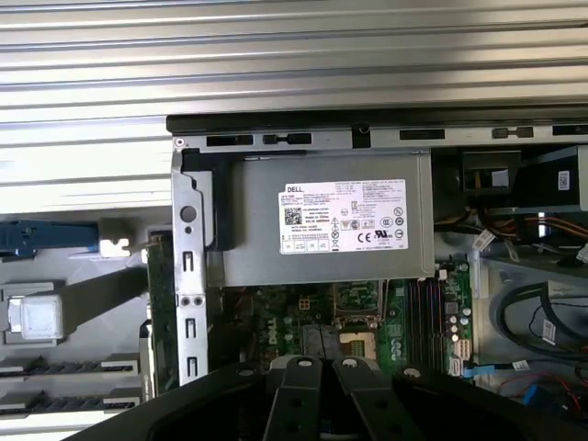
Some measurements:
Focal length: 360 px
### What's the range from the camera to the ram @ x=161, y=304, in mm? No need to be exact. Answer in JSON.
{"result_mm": 308}

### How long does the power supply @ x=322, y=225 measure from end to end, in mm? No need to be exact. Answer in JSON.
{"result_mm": 123}

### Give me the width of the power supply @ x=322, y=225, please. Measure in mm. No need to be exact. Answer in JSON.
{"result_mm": 77}

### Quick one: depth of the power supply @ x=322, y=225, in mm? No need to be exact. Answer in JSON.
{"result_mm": 221}

